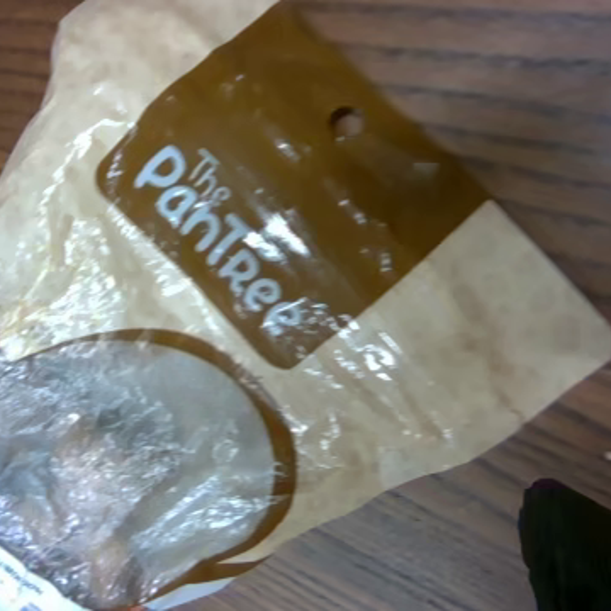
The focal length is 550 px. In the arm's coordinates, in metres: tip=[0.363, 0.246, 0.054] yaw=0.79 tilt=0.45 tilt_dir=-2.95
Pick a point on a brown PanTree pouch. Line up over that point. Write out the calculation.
Brown PanTree pouch: pixel (260, 323)
Spot straight below the gripper: (330, 406)
Offset right in the image ≈ -0.017 m
Offset up in the image ≈ 0.021 m
Image right, in the arm's axes = (cos(yaw), sin(yaw)) = (cos(0.79), sin(0.79)) = (0.704, 0.710)
Image up, in the arm's axes = (-sin(yaw), cos(yaw)) = (-0.710, 0.704)
Move = offset right × image right + offset up × image up = -0.017 × (0.704, 0.710) + 0.021 × (-0.710, 0.704) = (-0.027, 0.003) m
Target = tip + move = (0.363, 0.246) + (-0.027, 0.003) = (0.336, 0.249) m
Length of the move = √((-0.027)² + 0.003²) = 0.027 m
Lined up to begin with (within 0.02 m)? 0.027 ≥ 0.02, so no
